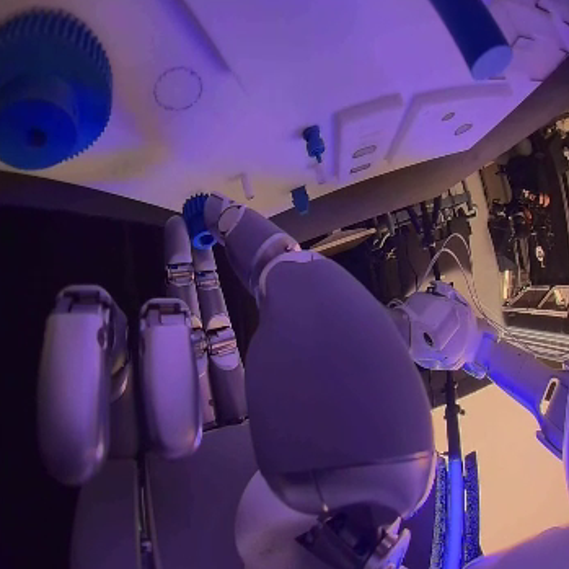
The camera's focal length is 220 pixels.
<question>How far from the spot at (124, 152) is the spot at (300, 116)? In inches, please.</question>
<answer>It comes to 4.4 in.</answer>
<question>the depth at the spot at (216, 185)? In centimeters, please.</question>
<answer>Approximately 17.9 cm.</answer>
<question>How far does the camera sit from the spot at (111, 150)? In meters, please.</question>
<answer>That's 0.088 m.</answer>
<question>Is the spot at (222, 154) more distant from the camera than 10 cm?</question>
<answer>Yes.</answer>
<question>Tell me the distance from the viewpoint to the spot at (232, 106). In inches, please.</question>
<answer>Around 4.1 in.</answer>
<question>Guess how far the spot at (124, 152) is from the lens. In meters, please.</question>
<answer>It's about 0.095 m away.</answer>
